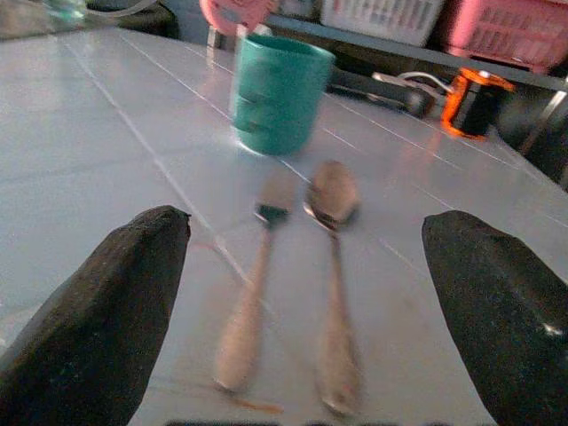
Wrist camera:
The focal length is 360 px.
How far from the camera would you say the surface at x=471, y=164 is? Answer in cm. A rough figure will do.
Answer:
43 cm
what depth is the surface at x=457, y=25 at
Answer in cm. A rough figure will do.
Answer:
68 cm
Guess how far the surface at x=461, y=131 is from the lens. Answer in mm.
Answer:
528 mm
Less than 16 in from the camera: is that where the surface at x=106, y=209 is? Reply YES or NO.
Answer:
YES
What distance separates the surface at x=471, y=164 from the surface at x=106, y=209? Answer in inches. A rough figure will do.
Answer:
16 in
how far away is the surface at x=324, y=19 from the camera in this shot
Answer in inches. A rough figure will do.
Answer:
27 in
